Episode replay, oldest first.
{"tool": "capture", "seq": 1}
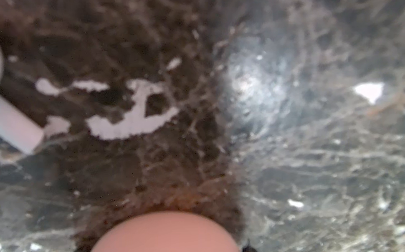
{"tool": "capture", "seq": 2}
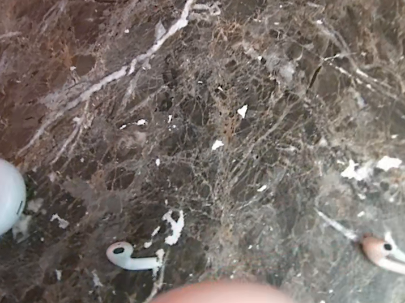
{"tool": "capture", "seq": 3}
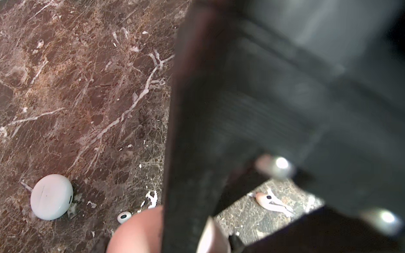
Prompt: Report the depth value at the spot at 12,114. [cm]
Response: 28.3 cm

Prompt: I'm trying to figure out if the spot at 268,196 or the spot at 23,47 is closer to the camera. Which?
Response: The spot at 268,196

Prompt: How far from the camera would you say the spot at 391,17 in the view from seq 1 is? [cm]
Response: 6.2 cm

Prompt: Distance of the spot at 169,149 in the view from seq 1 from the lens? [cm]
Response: 7.3 cm

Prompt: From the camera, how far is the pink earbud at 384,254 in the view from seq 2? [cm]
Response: 22.5 cm

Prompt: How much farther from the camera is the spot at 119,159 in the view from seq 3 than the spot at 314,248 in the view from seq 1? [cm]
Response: 15.0 cm

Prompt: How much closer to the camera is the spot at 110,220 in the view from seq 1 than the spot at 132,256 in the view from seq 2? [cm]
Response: 16.2 cm

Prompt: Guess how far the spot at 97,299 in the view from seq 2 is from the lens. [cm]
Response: 24.5 cm

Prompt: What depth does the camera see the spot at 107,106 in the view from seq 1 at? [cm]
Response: 6.1 cm

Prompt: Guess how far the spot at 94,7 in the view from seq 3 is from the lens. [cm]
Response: 34.2 cm

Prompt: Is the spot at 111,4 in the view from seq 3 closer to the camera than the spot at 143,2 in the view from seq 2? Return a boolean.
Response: False

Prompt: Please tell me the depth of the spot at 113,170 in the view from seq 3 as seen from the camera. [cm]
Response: 26.3 cm

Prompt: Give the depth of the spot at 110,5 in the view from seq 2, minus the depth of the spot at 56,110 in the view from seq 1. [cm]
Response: 22.6 cm

